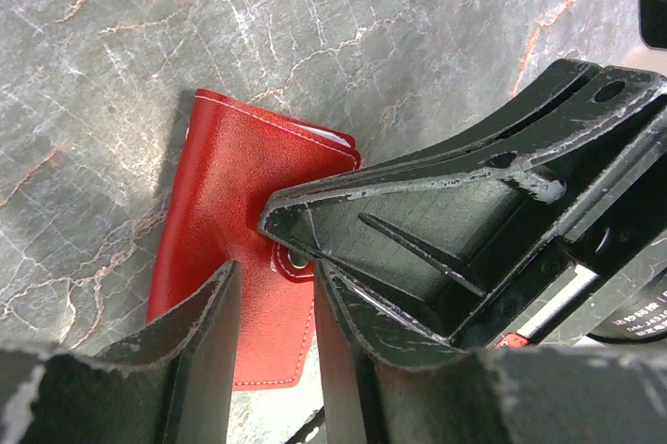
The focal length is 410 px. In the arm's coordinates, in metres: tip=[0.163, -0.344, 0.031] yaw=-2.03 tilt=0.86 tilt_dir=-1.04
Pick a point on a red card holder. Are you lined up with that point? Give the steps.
Red card holder: at (256, 152)
Going straight down, the gripper lands at: (244, 254)
Offset right in the image ≈ -0.003 m
Offset up in the image ≈ 0.042 m
Image right, in the arm's axes = (cos(yaw), sin(yaw)) = (cos(-2.03), sin(-2.03)) = (-0.443, -0.896)
Image up, in the arm's axes = (-sin(yaw), cos(yaw)) = (0.896, -0.443)
Move = offset right · image right + offset up · image up = -0.003 · (-0.443, -0.896) + 0.042 · (0.896, -0.443) = (0.039, -0.016) m
New position = tip + move = (0.163, -0.344) + (0.039, -0.016) = (0.202, -0.360) m
Distance to move = √(0.039² + (-0.016)²) = 0.042 m
Lined up (within 0.02 m)? 0.042 ≥ 0.02, so no
